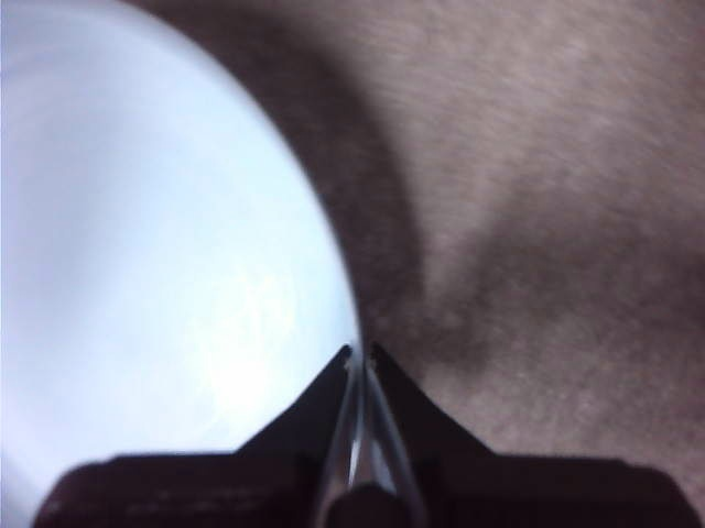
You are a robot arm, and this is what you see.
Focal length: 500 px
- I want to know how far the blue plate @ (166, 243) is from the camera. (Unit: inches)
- 6.4 in
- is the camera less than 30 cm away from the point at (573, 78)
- yes
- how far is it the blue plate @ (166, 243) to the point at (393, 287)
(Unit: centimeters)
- 7.7 cm
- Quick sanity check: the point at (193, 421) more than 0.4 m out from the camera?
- no
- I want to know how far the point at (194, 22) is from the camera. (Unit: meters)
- 0.166 m
